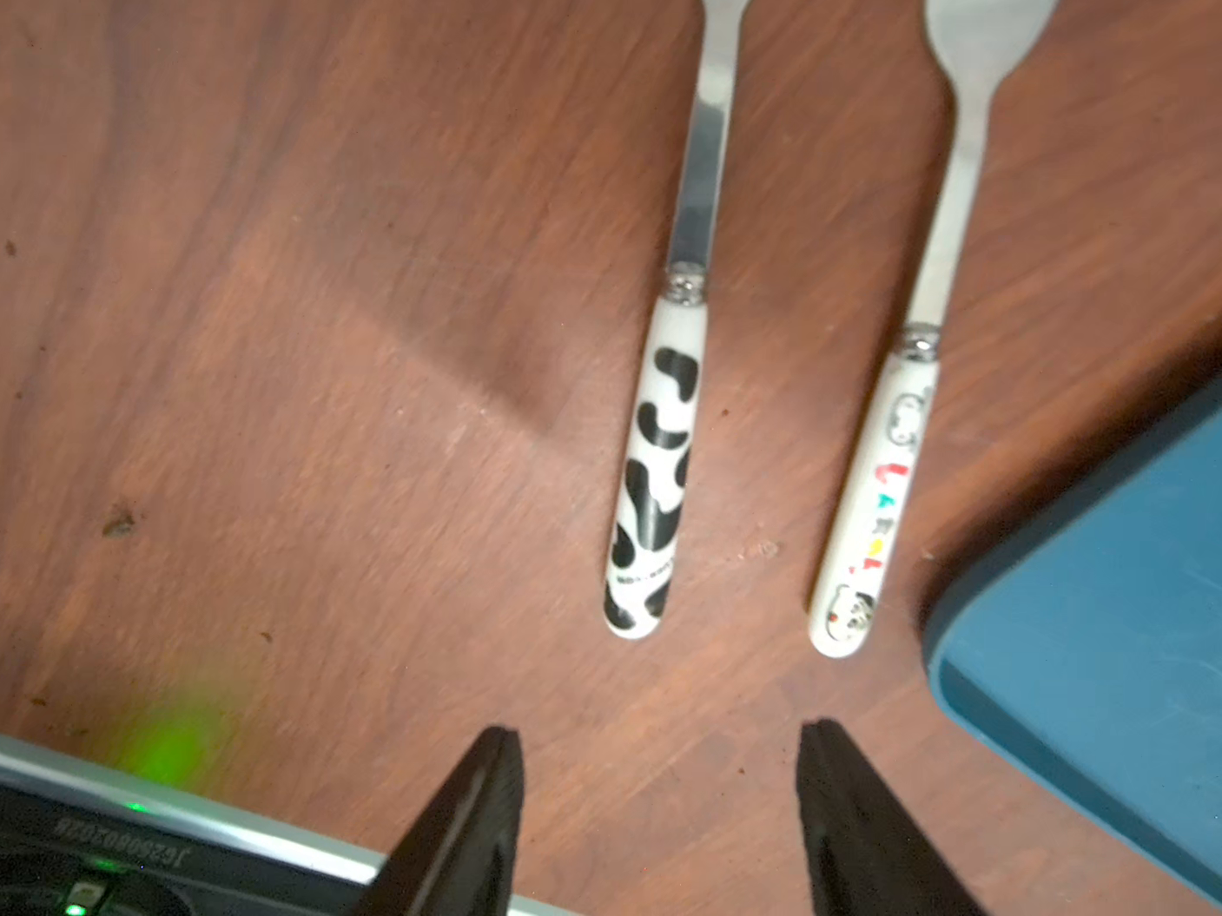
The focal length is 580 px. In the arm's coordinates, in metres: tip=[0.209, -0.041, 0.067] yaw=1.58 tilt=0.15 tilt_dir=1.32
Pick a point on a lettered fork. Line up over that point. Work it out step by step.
Lettered fork: pixel (881, 488)
Spot straight below the gripper: (643, 547)
Offset right in the picture: about 0.053 m
Offset up in the picture: about 0.011 m
Picture right, in the arm's axes = (cos(yaw), sin(yaw)) = (cos(1.58), sin(1.58)) = (-0.009, 1.000)
Picture up, in the arm's axes = (-sin(yaw), cos(yaw)) = (-1.000, -0.009)
Move = offset right * picture right + offset up * picture up = 0.053 * (-0.009, 1.000) + 0.011 * (-1.000, -0.009) = (-0.011, 0.053) m
Target = tip + move = (0.209, -0.041) + (-0.011, 0.053) = (0.198, 0.012) m
Distance to move = sqrt((-0.011)^2 + 0.053^2) = 0.054 m
Lined up before moving (within 0.02 m)? 0.054 >= 0.02, so no
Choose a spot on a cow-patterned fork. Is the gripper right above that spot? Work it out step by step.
Cow-patterned fork: pixel (657, 468)
Spot straight below the gripper: (643, 547)
Offset right in the picture: about 0.003 m
Offset up in the picture: about 0.020 m
Picture right, in the arm's axes = (cos(yaw), sin(yaw)) = (cos(1.58), sin(1.58)) = (-0.009, 1.000)
Picture up, in the arm's axes = (-sin(yaw), cos(yaw)) = (-1.000, -0.009)
Move = offset right * picture right + offset up * picture up = 0.003 * (-0.009, 1.000) + 0.020 * (-1.000, -0.009) = (-0.020, 0.003) m
Target = tip + move = (0.209, -0.041) + (-0.020, 0.003) = (0.189, -0.038) m
Distance to move = sqrt((-0.020)^2 + 0.003^2) = 0.02022 m
Lined up (within 0.02 m)? 0.02022 >= 0.02, so no
